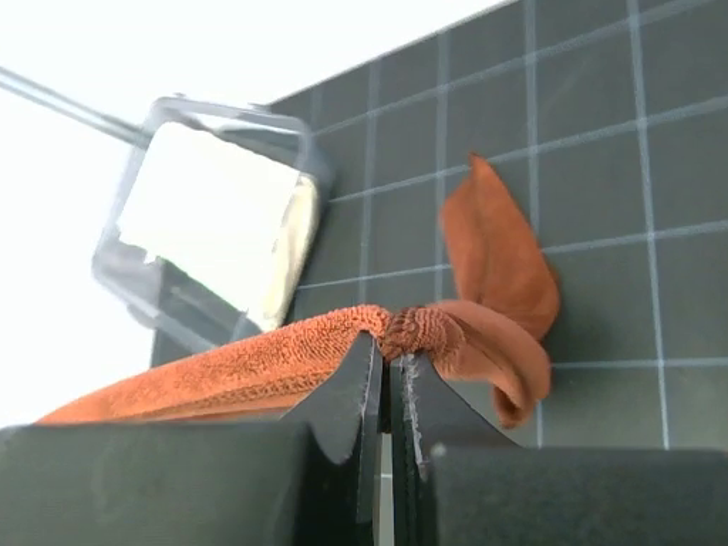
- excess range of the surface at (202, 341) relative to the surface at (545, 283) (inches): 12.1
